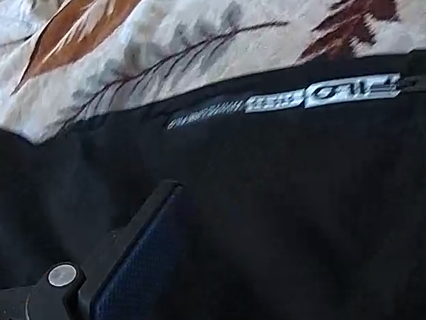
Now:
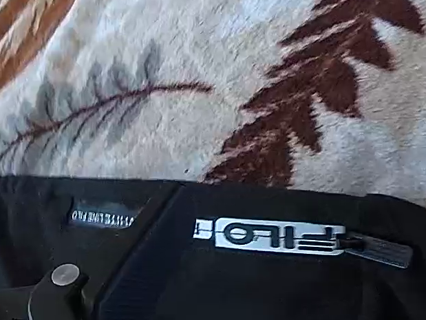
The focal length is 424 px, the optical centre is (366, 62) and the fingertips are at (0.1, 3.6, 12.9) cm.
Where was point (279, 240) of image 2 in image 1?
[354, 91]
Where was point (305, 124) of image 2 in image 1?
[362, 31]
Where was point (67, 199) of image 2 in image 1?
[162, 116]
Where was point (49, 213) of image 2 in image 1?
[145, 128]
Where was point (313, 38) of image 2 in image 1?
out of view
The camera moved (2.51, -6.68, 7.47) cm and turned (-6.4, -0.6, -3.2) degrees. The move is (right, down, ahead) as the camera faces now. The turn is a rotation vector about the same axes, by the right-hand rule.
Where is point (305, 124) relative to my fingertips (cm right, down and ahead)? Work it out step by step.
Same point in image 1: (362, 31)
Lens distortion: small
Corrected for the turn = (362, 31) rotated by (6.4, 0.6, 3.2) degrees = (370, -17)
Shift in y = -17 − 124 = -141 px
Pixels from centre = -17 − 62 = -79 px
Depth = (focal length × move down − pixels from centre × move ahead) ÷ shift = (424 × (-6.68) − (-79) × 7.47) ÷ (-141) = (-2832.32 − (-590.13)) ÷ (-141) = -2242.19 ÷ (-141) = 15.9 cm
Right of the camera = (x − centre x) × depth ÷ focal length = (305 − 366) × 15.9 ÷ 424 = -2.3 cm
Down from the camera = (y − centre y) × depth ÷ focal length = (124 − 62) × 15.9 ÷ 424 = 2.3 cm
Offset = (right, down, depth) − fingertips = (-2.3, 2.3, 15.9) − (0.1, 3.6, 12.9) = (-2.4, -1.3, 3.0) cm
Would closing now pinch that exact spot? no
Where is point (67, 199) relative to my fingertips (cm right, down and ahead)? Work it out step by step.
Same point in image 1: (162, 116)
Lens distortion: too large to triangulate
Depth by eye ≈ 15.7 cm
Right of the camera ≈ -14.3 cm
Down from the camera ≈ 6.5 cm
Offset = (right, down, depth) − fingertips = (-14.3, 6.5, 15.7) − (0.1, 3.6, 12.9) = (-14.4, 2.9, 2.8) cm
Would closing now pinch that exact spot? no
